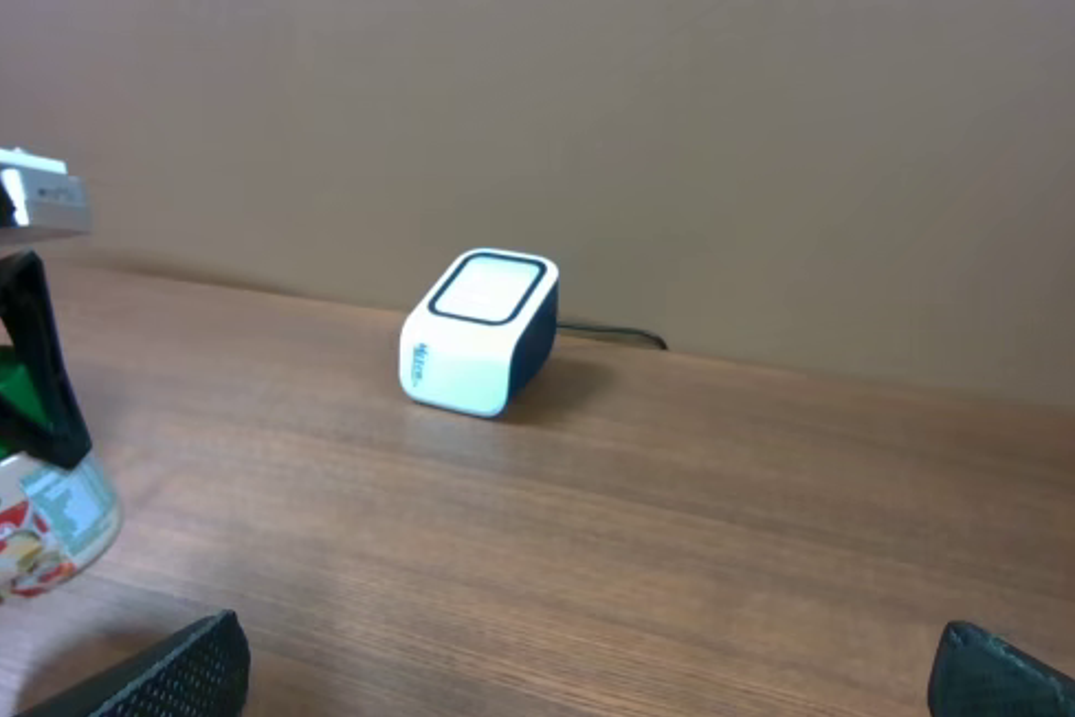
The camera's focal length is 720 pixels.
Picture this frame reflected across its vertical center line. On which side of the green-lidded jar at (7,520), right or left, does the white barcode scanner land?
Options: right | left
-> left
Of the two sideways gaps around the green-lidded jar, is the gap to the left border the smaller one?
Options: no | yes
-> yes
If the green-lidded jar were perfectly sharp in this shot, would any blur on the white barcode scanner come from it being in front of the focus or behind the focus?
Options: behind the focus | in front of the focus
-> behind the focus
